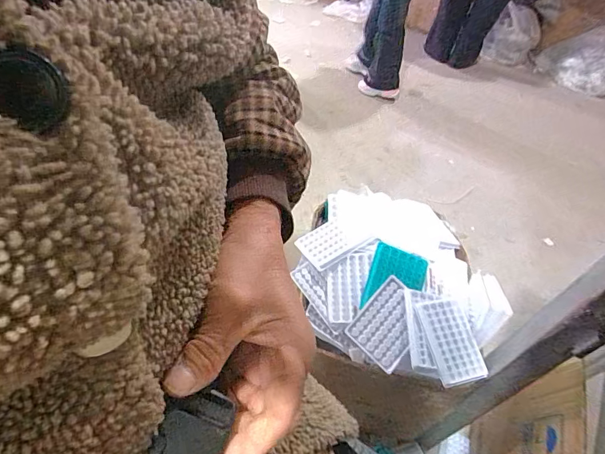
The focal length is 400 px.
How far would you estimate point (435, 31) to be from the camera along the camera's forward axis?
232.5 centimetres

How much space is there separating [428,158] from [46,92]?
1727 millimetres

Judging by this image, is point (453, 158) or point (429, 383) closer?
point (429, 383)

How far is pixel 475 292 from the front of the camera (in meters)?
0.73

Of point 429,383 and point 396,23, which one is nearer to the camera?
point 429,383

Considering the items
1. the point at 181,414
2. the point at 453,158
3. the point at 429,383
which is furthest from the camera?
the point at 453,158

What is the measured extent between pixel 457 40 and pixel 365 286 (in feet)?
6.85

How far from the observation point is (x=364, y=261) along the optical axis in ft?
2.36

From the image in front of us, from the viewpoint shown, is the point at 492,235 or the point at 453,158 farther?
the point at 453,158

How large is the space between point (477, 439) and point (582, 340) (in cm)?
41.7

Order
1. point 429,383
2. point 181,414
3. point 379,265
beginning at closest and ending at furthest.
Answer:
point 181,414
point 429,383
point 379,265

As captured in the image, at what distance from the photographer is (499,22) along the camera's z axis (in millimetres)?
2242

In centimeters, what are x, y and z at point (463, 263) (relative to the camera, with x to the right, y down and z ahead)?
(31.1, 7.2, 81.2)

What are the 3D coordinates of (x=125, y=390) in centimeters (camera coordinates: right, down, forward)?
(-7.3, 6.8, 15.7)

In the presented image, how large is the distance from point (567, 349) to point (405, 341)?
20.6cm

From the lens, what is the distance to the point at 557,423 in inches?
26.11

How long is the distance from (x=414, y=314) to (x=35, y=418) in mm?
602

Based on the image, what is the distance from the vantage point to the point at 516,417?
0.75 m

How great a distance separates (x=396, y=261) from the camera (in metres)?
0.72

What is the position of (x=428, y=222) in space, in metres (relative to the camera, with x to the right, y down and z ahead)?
(0.264, -0.010, 0.872)

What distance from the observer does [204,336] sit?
0.691 ft

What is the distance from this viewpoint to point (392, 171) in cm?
163.1

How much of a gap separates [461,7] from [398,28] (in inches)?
24.95
